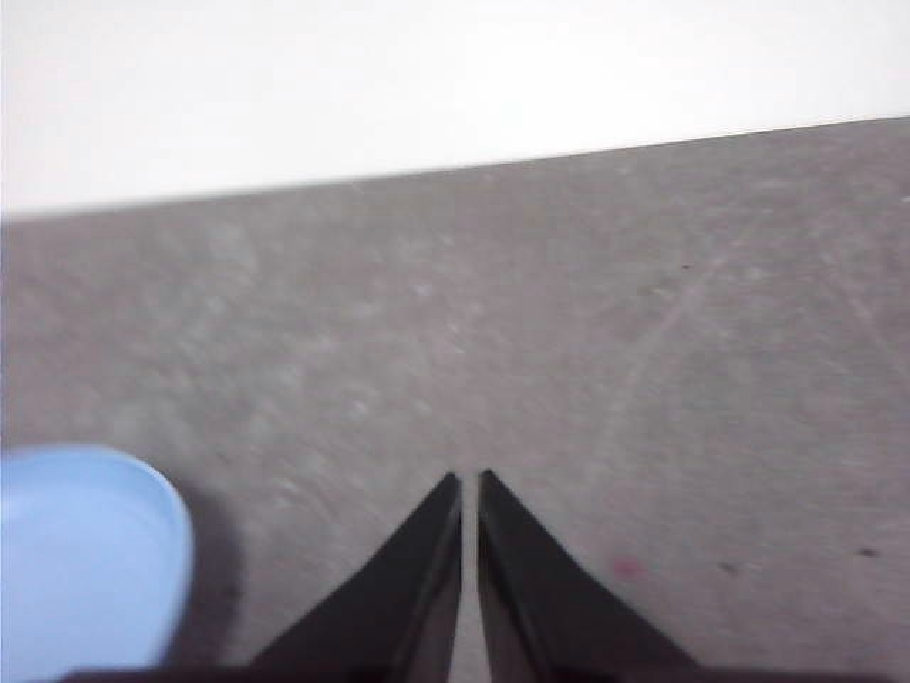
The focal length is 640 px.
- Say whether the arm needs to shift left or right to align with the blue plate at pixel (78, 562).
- Left
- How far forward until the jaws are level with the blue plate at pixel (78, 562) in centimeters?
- 12.3 centimeters
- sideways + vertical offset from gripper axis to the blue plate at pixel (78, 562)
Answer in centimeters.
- Left 17.0 centimeters; down 12.1 centimeters
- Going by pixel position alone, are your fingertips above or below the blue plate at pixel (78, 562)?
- Above
